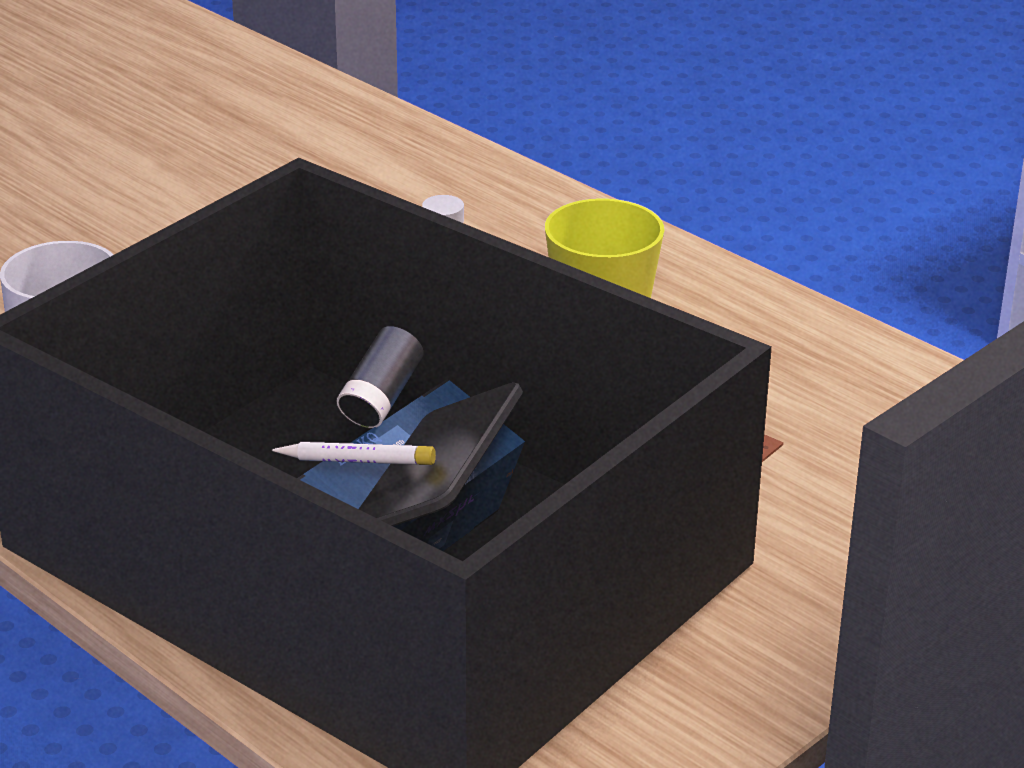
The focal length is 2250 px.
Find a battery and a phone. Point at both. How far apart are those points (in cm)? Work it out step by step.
Battery: at (380, 377), depth ≈ 144.8 cm
Phone: at (454, 459), depth ≈ 136.1 cm
Offset in the image plane ≈ 7.0 cm
Depth offset = 144.8 - 136.1 = 8.7 cm
Distance = sqrt(offset in the image plane^2 + depth offset^2) = sqrt(7.0^2 + 8.7^2) = 11.2 cm
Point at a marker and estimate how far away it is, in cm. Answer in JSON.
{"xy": [360, 453], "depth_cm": 137.6}
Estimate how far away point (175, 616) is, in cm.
140.1
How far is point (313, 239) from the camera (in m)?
1.616
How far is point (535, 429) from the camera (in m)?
1.554
